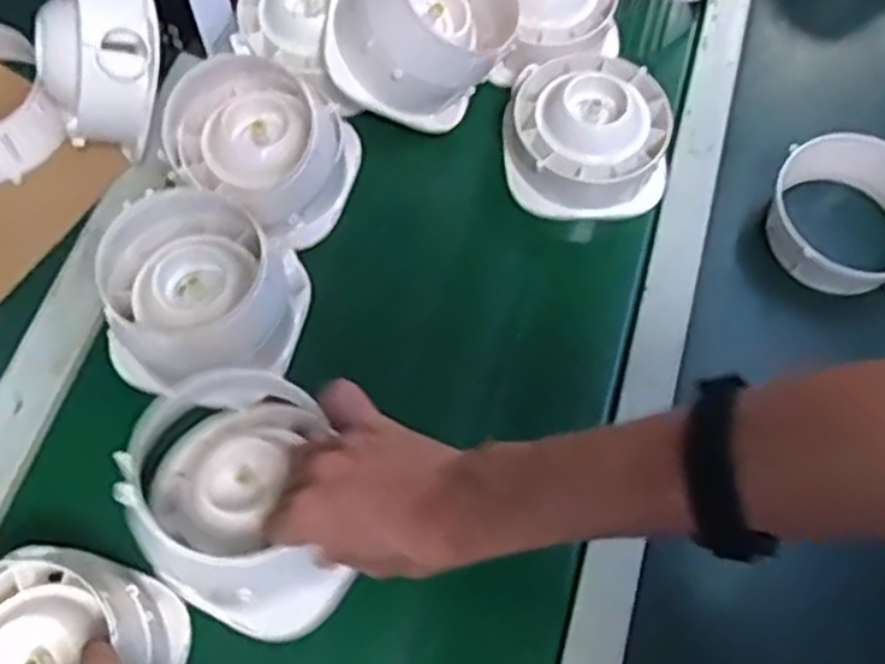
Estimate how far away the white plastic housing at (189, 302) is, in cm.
62.6
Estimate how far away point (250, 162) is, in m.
0.647
